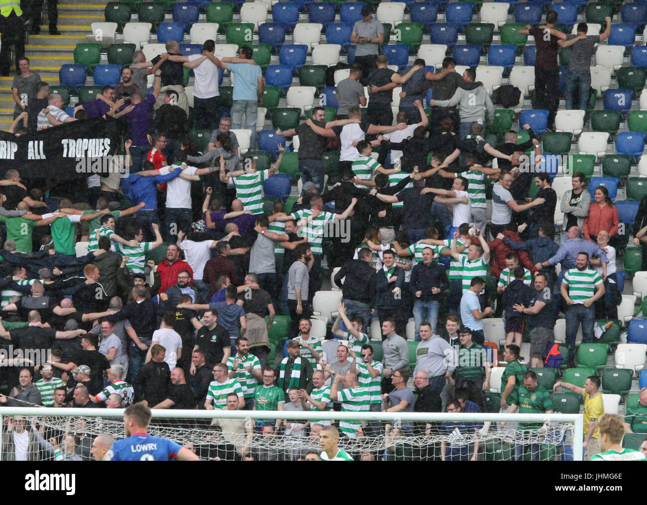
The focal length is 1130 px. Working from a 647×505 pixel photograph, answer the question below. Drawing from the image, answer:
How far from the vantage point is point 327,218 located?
1486cm

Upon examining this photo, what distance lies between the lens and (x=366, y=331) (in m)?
14.4

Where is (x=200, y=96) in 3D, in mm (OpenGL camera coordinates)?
(-1853, 2347, -16969)

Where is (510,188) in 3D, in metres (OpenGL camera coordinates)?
(2.52, 0.87, -15.23)

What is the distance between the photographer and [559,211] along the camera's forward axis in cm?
1570

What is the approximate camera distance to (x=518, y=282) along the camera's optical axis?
14125mm

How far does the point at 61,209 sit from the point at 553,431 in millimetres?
7409

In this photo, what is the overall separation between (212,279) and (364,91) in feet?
13.5

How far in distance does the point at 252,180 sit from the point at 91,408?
4.89m

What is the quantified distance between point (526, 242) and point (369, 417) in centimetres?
527

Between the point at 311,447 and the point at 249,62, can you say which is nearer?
the point at 311,447

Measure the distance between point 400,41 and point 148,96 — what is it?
4392 mm

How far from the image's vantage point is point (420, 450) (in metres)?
12.1

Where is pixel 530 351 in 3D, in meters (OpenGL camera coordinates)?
(2.59, -1.23, -14.08)

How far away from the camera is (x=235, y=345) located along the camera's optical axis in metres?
14.1

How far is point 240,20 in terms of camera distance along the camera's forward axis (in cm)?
1977

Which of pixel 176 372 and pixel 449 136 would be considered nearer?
pixel 176 372

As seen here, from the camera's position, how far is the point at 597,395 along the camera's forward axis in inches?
505

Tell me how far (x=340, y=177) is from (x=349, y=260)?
5.19ft
